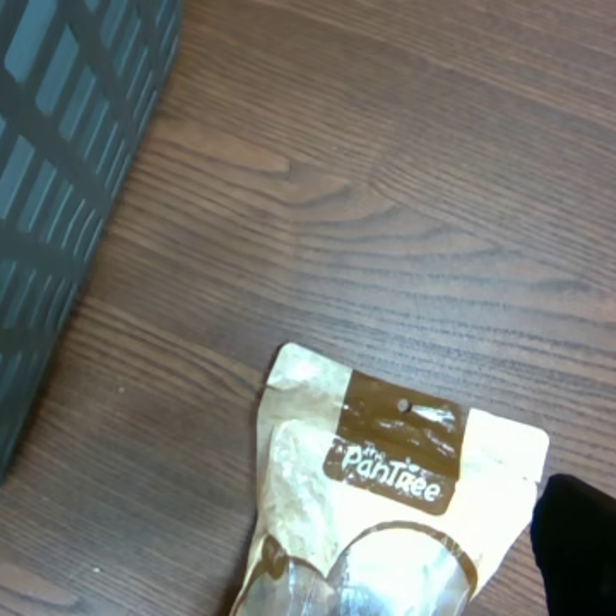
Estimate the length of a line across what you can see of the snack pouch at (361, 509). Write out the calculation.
Actual size ~ 14.2 cm
Opposite edges: (257, 478), (505, 552)
Size in pixels = sqrt((505 - 257)**2 + (552 - 478)**2) = 259 px
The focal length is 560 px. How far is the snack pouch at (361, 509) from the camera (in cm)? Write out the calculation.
Distance from the camera = focal length * actual size / size in pixels = 560 * 14.2 / 259 = 30.7 cm
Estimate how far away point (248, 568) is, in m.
0.296
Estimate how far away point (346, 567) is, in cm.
29.7
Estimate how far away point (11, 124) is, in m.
0.161
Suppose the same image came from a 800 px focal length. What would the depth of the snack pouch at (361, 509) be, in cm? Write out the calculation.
Distance from the camera = focal length * actual size / size in pixels = 800 * 14.2 / 259 = 43.9 cm
